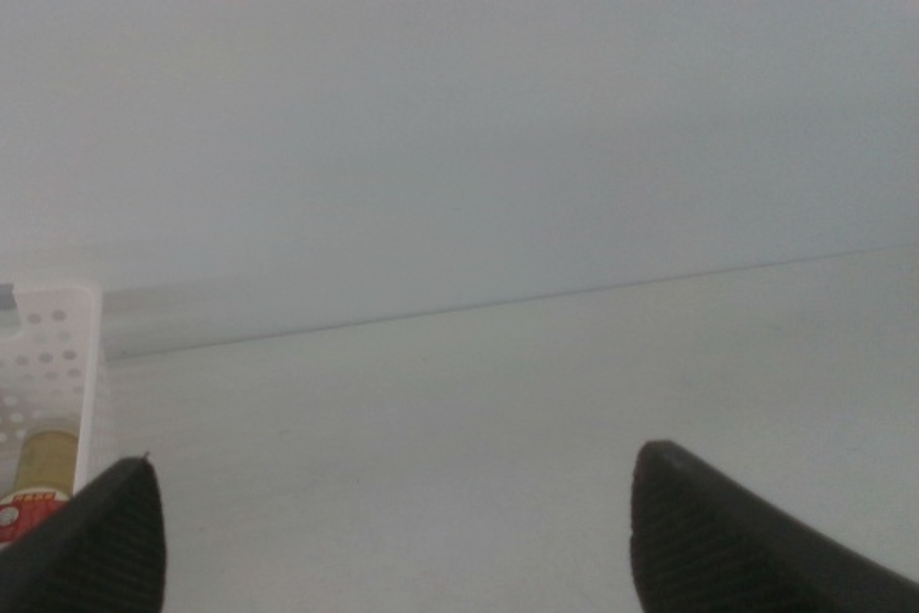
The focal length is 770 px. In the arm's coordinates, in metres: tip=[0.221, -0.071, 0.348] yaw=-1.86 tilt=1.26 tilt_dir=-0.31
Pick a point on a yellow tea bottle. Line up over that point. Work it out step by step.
Yellow tea bottle: at (33, 494)
Going straight down, the gripper lands: below the picture
Gap right in the picture ≈ -0.194 m
Gap up in the picture ≈ 0.223 m
Picture right, in the arm's axes = (cos(yaw), sin(yaw)) = (cos(-1.86), sin(-1.86)) = (-0.285, -0.958)
Picture up, in the arm's axes = (-sin(yaw), cos(yaw)) = (0.958, -0.285)
Move = gap right * picture right + gap up * picture up = -0.194 * (-0.285, -0.958) + 0.223 * (0.958, -0.285) = (0.269, 0.122) m
New position = tip + move = (0.221, -0.071) + (0.269, 0.122) = (0.490, 0.051) m
Length of the move = sqrt(0.269^2 + 0.122^2) = 0.295 m
Lined up before moving (within 0.02 m)? 0.295 >= 0.02, so no
